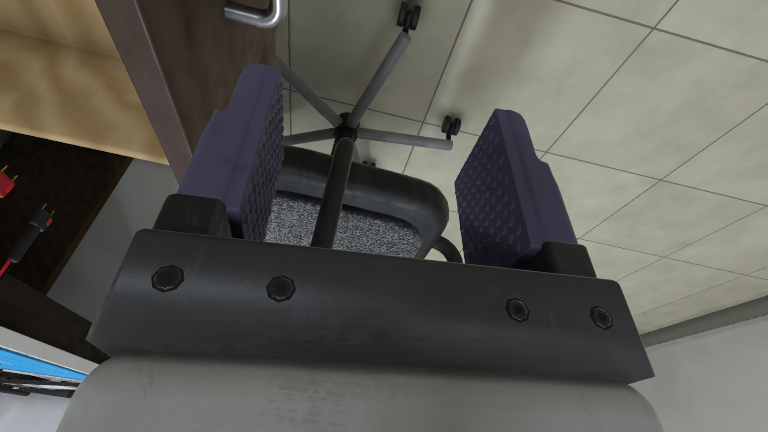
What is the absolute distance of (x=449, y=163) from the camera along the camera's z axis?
48.26 inches

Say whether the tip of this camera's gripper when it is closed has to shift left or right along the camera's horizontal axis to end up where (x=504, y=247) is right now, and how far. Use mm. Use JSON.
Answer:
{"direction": "right", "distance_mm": 34}

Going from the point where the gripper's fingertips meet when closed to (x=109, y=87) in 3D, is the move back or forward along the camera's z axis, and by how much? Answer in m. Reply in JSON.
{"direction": "forward", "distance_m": 0.191}

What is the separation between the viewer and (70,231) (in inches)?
47.51

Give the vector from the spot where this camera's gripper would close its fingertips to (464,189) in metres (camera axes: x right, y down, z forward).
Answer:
(0.030, 0.019, 0.006)

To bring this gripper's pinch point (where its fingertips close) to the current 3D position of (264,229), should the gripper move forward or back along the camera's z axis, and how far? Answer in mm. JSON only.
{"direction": "back", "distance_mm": 18}

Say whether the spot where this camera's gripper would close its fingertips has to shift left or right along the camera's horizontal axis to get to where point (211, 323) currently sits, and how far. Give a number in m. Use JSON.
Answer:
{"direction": "left", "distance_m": 0.026}

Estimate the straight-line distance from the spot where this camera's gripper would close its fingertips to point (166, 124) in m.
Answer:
0.129

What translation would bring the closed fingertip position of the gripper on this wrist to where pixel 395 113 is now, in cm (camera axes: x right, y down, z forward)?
(3.4, -26.9, 94.6)

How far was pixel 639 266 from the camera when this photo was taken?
1.642 metres

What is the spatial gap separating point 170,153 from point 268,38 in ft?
0.482

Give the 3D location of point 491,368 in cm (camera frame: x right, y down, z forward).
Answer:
(1.8, 2.6, 6.3)

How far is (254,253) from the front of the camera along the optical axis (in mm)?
65

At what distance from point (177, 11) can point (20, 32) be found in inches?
11.63

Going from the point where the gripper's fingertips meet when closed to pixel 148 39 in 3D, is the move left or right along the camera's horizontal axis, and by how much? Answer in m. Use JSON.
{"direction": "left", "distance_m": 0.094}

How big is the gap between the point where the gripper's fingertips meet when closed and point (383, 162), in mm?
1143

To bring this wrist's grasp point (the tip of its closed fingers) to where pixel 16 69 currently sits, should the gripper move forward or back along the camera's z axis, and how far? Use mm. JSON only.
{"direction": "forward", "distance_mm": 182}

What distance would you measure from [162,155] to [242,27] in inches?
4.91

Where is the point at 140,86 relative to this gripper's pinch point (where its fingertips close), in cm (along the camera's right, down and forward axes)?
(-11.2, -3.1, 4.3)

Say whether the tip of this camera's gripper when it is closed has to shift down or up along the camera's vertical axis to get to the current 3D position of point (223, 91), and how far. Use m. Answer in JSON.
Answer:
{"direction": "up", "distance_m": 0.050}
